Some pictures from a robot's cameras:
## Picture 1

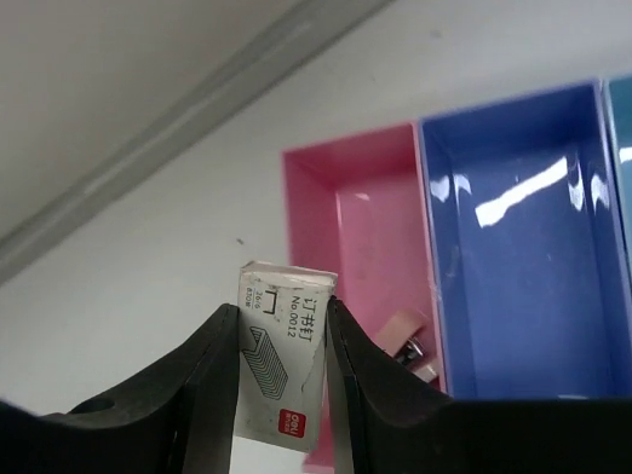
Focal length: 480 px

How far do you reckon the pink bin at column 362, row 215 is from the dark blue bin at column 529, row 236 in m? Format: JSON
{"answer_m": 0.097}
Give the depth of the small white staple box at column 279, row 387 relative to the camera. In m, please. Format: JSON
{"answer_m": 0.130}
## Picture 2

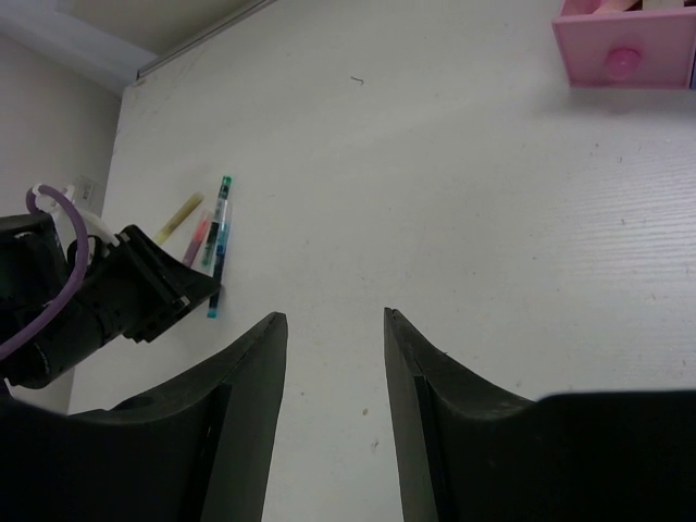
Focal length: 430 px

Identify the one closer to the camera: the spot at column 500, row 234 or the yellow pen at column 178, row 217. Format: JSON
{"answer": "spot at column 500, row 234"}
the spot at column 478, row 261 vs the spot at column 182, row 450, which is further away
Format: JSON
{"answer": "spot at column 478, row 261"}
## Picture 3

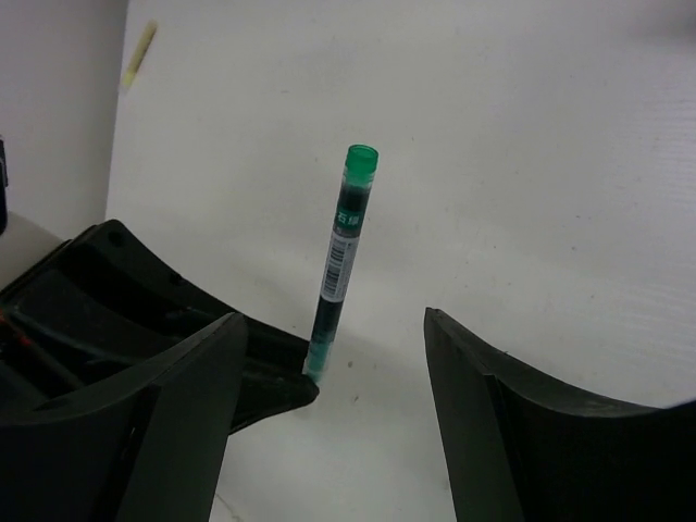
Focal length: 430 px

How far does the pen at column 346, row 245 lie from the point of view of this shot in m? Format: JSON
{"answer_m": 0.141}
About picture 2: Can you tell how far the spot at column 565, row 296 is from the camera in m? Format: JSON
{"answer_m": 0.293}
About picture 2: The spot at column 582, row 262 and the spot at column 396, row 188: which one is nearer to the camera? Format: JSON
{"answer": "spot at column 582, row 262"}
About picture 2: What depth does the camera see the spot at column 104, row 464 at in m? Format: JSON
{"answer_m": 0.045}
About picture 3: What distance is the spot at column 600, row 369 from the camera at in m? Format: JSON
{"answer_m": 0.226}
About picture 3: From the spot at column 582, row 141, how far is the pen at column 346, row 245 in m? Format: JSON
{"answer_m": 0.169}
